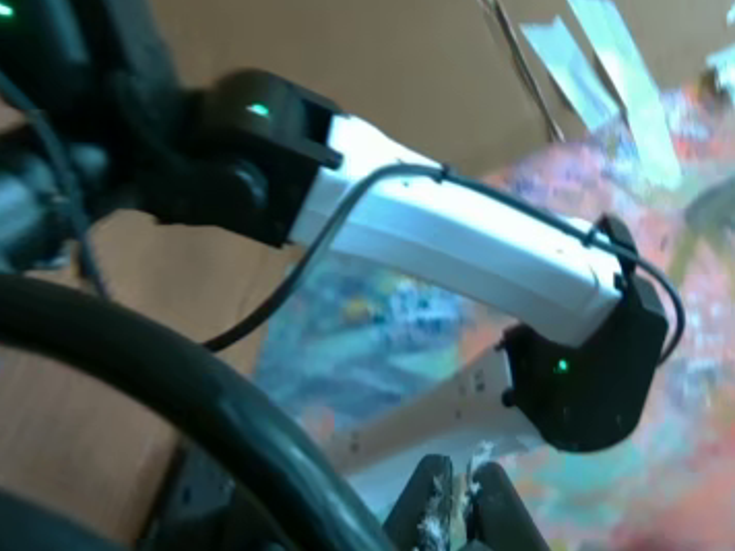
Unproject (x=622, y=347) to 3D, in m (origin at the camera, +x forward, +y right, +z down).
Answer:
(0.364, 0.144, 0.041)

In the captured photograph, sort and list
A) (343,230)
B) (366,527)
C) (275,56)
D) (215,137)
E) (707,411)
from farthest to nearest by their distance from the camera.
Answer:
(707,411), (275,56), (343,230), (215,137), (366,527)

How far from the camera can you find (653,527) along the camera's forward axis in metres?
1.389

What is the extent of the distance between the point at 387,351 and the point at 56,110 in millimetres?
898

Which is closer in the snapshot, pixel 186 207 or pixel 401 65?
pixel 186 207

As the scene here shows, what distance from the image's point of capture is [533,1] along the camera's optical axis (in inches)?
32.46

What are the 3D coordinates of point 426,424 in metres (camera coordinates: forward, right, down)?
(0.450, 0.040, 0.099)

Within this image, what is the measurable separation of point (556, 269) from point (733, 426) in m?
1.089

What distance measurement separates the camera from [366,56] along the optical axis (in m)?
0.889

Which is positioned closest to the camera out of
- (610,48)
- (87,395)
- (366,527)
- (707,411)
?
(366,527)

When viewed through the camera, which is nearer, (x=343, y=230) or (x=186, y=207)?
(x=186, y=207)

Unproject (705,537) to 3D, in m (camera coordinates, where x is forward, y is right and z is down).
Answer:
(1.401, 0.743, 0.581)

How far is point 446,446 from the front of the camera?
1.439 ft

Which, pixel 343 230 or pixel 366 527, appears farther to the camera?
pixel 343 230

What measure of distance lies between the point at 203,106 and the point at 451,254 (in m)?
0.142

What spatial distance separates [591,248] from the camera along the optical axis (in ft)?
1.259

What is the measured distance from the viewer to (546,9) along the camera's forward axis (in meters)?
0.827

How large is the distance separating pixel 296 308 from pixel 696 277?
662 millimetres

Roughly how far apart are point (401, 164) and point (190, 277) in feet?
1.686

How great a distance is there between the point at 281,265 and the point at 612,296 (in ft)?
2.316

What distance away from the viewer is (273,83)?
0.346 m

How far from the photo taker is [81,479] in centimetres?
57.2

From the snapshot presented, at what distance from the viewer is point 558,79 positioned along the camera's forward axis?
87.4 centimetres
